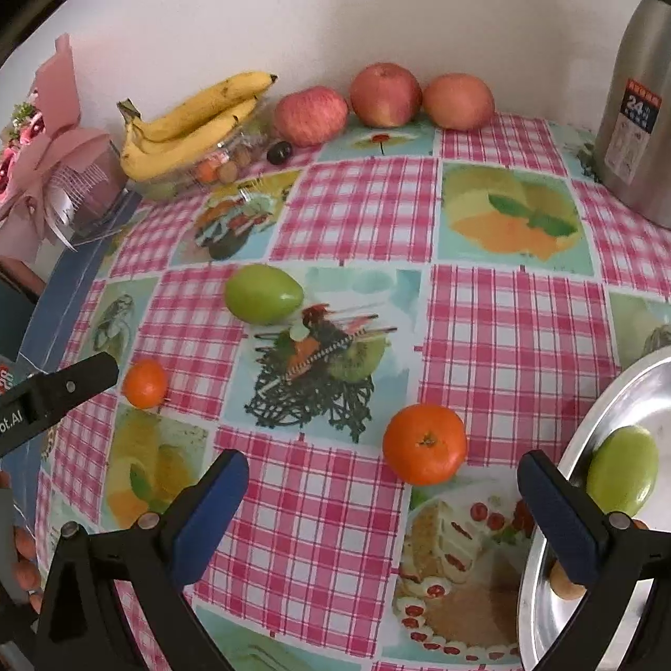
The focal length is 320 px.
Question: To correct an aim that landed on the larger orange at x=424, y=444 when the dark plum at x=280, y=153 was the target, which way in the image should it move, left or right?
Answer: Left

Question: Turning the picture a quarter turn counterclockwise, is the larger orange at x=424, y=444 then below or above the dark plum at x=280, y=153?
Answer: Above

